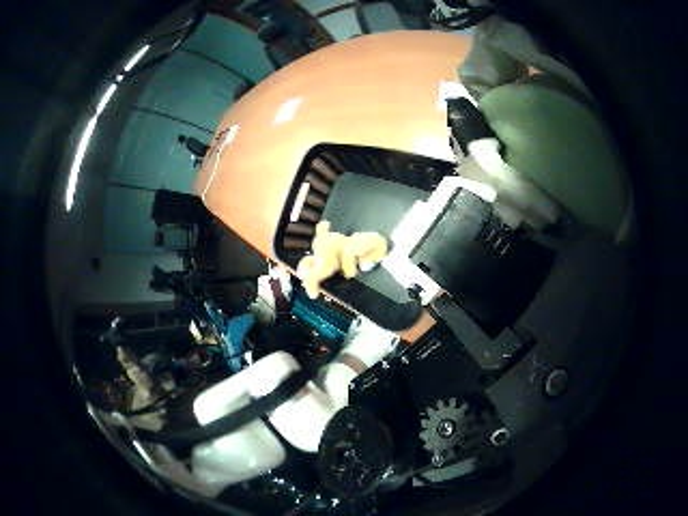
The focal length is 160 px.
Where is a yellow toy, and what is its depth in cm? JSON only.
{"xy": [338, 254], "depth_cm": 32.0}
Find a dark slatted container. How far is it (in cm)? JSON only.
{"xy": [355, 203], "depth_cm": 43.3}
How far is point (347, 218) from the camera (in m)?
0.445
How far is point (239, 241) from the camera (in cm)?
241.7
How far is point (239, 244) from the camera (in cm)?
241.4
